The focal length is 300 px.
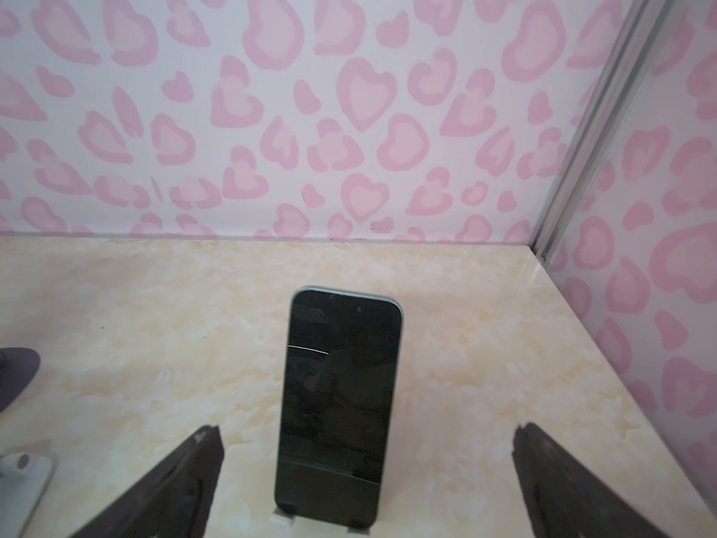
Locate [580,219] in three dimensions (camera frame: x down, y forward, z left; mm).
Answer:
(-68, 434, -326)

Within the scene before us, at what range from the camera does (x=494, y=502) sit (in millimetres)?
228

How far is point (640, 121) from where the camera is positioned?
347 millimetres

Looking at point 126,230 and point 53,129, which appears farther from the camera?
point 126,230

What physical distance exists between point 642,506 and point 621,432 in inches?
2.18

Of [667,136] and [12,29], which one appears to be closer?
[667,136]

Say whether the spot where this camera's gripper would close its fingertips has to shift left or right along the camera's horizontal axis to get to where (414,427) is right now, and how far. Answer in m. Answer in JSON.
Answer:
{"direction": "right", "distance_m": 0.049}

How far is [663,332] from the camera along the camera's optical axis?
31.6 cm

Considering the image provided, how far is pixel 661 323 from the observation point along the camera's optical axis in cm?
31.9

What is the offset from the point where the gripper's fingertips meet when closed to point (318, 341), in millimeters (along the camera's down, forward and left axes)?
(-8, 95, 26)

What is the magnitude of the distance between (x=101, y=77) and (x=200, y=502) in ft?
1.56

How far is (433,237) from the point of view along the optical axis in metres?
0.50

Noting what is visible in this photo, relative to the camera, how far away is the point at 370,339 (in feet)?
0.61

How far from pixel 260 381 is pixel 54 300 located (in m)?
0.28

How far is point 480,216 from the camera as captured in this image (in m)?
0.48

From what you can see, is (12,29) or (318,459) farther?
(12,29)

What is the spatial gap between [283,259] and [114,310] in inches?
7.90

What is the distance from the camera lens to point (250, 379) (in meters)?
0.29

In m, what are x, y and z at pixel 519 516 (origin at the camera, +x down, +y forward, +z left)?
(0.173, 0.221, -0.120)

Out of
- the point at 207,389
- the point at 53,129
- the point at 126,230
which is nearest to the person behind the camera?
the point at 207,389

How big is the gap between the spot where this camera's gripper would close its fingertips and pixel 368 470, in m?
0.13

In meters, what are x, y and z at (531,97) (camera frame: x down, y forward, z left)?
(-0.203, 0.377, -0.219)

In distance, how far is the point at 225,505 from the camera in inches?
8.91

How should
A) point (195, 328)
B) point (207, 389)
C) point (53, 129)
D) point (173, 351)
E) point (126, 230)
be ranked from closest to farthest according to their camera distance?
point (207, 389) < point (173, 351) < point (195, 328) < point (53, 129) < point (126, 230)

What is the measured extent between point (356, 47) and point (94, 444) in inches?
17.42

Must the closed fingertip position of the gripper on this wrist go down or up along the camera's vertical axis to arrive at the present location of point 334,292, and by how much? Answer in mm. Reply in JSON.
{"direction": "up", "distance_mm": 37}

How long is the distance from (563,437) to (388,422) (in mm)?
183
